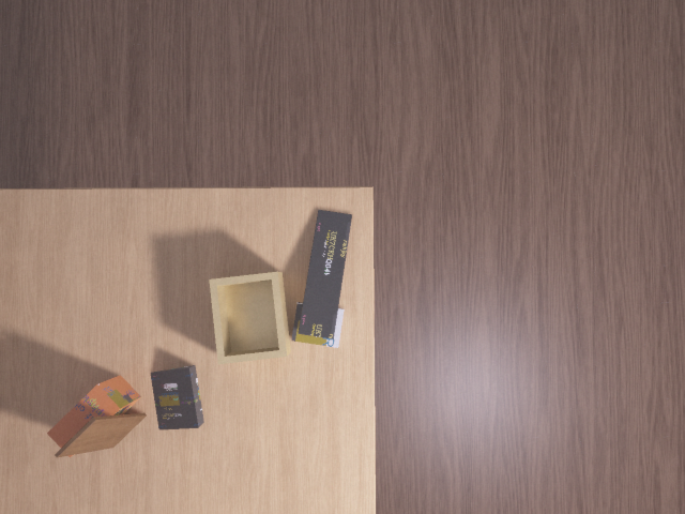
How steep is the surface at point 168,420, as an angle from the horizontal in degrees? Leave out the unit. 30
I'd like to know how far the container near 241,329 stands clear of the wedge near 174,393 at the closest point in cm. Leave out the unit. 4.3
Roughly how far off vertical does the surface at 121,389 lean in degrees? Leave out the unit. 0
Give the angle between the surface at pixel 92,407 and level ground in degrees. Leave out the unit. 0
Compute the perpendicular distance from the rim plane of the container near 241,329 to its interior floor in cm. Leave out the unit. 5.3
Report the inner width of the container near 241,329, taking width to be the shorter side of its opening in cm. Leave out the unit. 6.9
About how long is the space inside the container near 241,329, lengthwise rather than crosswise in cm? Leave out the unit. 8.9
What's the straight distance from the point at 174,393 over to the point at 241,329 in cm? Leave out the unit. 11.9
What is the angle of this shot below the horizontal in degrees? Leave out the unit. 88
